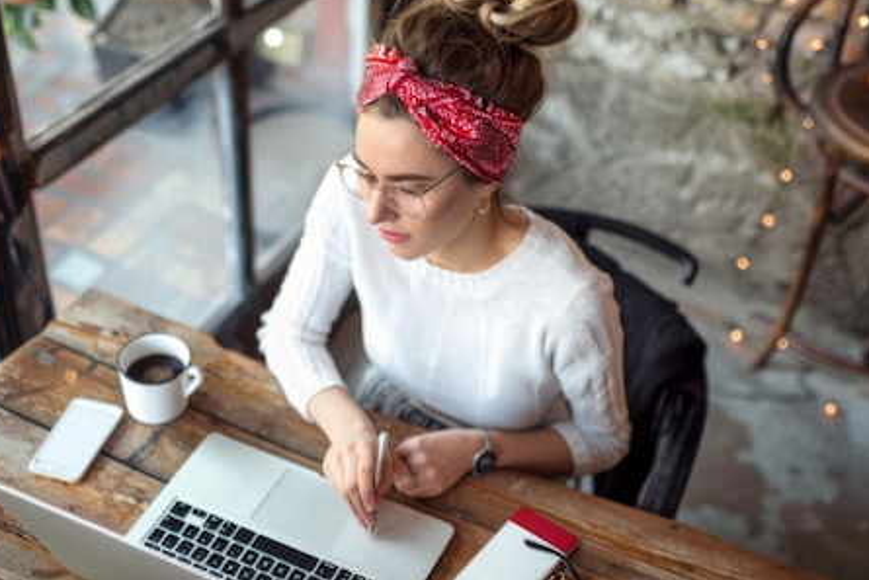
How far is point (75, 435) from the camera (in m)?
1.345
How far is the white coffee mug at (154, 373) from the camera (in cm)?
141.5
